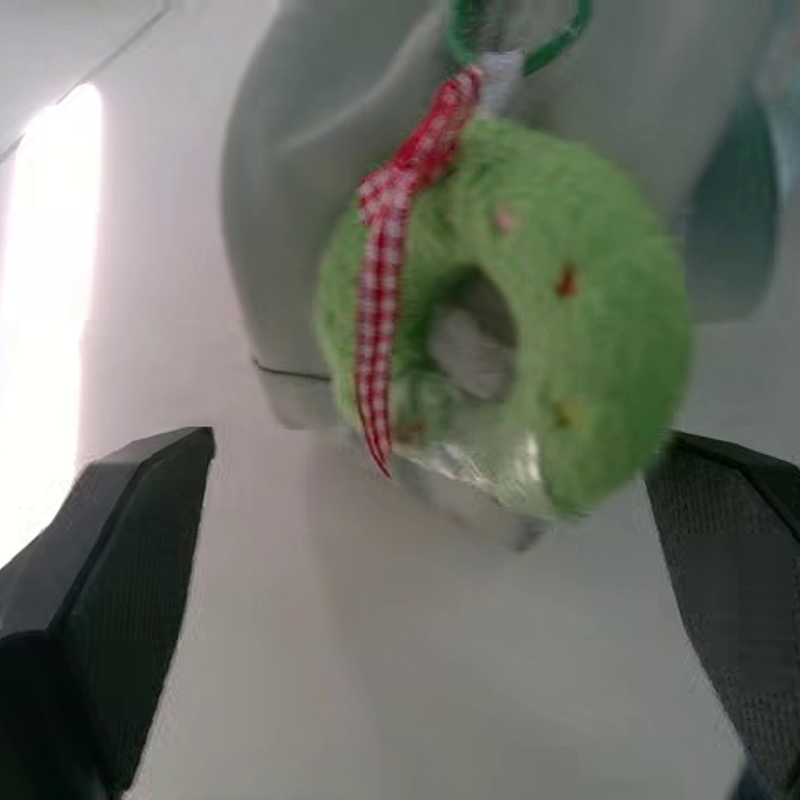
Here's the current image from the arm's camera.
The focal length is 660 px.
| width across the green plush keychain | 52 mm. |
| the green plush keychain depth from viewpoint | 82 mm. |
